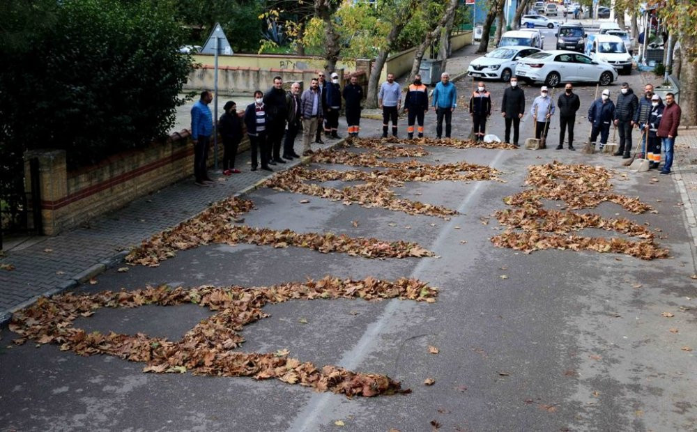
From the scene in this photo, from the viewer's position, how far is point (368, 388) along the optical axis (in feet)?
25.1

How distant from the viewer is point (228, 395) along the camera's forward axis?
24.8ft

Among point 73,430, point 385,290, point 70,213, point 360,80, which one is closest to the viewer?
point 73,430

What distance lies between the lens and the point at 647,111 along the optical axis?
19766 millimetres

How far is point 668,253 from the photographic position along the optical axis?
41.5ft

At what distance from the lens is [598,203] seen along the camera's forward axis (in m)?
15.8

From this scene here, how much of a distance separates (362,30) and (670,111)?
13624mm

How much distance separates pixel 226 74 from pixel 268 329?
82.8ft

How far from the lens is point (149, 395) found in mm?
7551

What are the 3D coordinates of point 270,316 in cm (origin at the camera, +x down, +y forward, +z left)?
(116, 963, 89)

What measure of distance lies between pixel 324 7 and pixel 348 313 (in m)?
18.2

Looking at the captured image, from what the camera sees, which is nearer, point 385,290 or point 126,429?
point 126,429

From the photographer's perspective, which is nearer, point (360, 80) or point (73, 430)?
point (73, 430)

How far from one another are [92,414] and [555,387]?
4195 mm

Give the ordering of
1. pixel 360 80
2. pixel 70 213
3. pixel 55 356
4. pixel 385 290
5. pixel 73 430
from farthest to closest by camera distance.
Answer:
pixel 360 80 > pixel 70 213 > pixel 385 290 > pixel 55 356 > pixel 73 430

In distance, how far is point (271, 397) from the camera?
755 centimetres

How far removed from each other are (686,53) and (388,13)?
994 cm

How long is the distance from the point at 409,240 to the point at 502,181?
5361mm

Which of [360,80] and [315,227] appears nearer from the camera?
[315,227]

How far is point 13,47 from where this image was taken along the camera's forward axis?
11.2 meters

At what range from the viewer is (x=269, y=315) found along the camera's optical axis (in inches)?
380

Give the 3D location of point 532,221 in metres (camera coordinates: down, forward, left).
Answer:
(0.10, 14.20, -3.11)

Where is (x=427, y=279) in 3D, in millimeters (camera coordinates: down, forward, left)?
(849, 11156, -1053)
